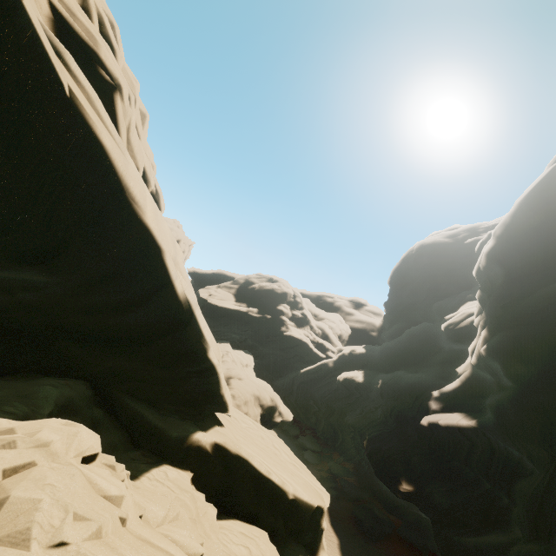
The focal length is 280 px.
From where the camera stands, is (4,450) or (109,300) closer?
(4,450)

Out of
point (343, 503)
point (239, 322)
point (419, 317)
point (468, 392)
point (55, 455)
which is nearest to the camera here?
point (55, 455)

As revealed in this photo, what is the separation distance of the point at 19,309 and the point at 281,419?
36588 mm

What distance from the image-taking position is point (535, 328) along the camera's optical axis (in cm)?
1753

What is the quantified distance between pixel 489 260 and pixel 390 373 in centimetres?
2506

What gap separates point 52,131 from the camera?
5.27 m

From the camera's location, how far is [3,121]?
15.2 feet

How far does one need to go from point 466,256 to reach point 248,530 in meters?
65.9

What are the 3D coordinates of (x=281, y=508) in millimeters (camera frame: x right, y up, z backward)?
(128, -7577, -9133)

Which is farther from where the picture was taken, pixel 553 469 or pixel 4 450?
pixel 553 469

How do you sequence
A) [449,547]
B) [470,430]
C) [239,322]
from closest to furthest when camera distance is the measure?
[449,547] < [470,430] < [239,322]

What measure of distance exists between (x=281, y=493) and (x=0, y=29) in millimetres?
12795

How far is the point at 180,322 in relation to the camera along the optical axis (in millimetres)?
7328

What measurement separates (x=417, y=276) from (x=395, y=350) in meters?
36.4

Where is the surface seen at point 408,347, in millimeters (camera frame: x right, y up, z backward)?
(21664, -11588, -46062)

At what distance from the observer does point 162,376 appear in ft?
27.3

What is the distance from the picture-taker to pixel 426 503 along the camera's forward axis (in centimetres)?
2195

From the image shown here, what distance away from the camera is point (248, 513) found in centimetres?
865

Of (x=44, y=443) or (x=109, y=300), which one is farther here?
(x=109, y=300)

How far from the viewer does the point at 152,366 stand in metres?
7.98

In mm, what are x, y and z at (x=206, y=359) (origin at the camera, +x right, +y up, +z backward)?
(-2075, -2351, -8047)

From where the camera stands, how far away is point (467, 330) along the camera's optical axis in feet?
111

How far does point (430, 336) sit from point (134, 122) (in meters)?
48.1
